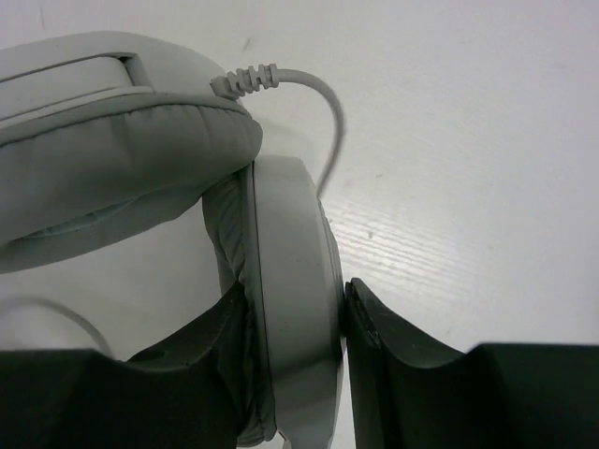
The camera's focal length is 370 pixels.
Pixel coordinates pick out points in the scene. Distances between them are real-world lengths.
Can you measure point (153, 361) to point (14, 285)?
~25.5 cm.
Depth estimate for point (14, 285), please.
~25.3 cm.
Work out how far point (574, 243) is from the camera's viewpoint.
~27.3 cm.
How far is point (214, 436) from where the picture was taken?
~7.1 cm.
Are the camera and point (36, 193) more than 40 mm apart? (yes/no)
Yes.
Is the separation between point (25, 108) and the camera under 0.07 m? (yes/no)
No.
